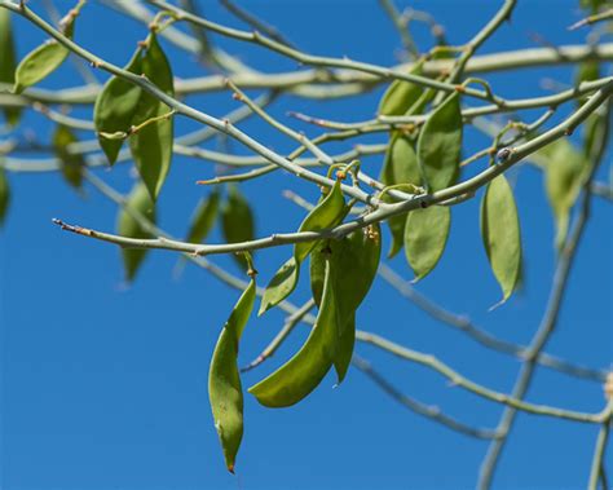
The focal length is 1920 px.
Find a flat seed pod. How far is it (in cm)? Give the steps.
Pixel: (229, 378)
Edge pixels: (226, 466), (252, 279)
Size in the image = √((252 - 226)² + (466 - 279)²) = 189 px
Physical size ≈ 6.5 cm
Depth = focal length × physical size / size in the image = 1920 × 6.5 / 189 = 66.0 cm
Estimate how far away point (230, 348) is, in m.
0.668
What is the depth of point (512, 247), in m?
0.748
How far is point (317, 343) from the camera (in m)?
0.656
